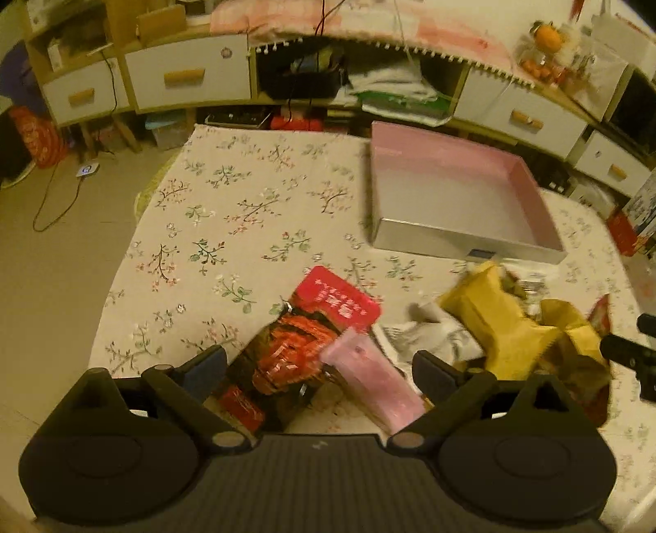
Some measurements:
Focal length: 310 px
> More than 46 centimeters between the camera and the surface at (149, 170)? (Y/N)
Y
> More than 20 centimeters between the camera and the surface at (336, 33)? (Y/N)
Y
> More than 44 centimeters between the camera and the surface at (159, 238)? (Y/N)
N
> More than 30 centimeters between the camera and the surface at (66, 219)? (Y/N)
Y
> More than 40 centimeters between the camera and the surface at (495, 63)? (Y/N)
Y
